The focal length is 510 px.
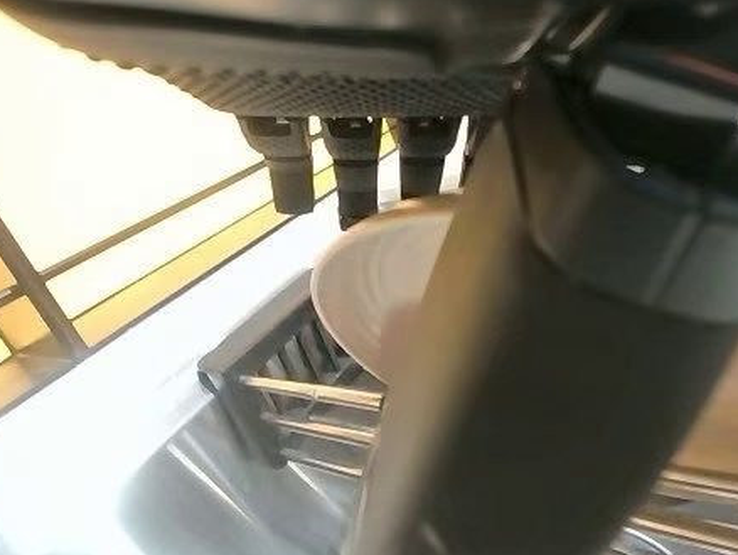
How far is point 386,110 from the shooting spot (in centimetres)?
8.3

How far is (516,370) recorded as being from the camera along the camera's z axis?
6.7cm

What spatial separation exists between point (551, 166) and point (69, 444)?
34.1 centimetres

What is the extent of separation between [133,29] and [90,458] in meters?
0.315

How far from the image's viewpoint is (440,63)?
2.60 inches

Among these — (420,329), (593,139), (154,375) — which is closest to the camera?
(593,139)

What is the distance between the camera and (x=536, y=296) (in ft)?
0.202

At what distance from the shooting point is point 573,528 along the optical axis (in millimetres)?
77

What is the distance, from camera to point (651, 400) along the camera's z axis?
6.4 cm

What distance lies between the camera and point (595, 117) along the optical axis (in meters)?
0.057

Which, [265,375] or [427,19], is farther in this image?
[265,375]

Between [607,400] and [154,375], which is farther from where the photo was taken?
[154,375]

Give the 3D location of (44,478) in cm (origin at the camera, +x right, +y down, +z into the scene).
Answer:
(-17.9, 11.1, 30.6)

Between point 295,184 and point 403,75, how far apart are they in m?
0.082

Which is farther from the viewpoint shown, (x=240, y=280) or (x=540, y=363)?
(x=240, y=280)

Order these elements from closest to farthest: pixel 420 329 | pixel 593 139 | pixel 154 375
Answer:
pixel 593 139 < pixel 420 329 < pixel 154 375

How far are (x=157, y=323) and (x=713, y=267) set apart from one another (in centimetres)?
42.4

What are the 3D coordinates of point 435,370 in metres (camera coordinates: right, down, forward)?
(0.010, 0.014, 0.076)

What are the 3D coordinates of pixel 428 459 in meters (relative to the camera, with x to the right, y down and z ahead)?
(0.009, 0.028, 0.080)

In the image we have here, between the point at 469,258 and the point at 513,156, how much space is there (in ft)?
0.048

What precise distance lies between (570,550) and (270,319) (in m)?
0.343

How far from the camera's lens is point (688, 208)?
5.2 centimetres

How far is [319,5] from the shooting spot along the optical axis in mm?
59
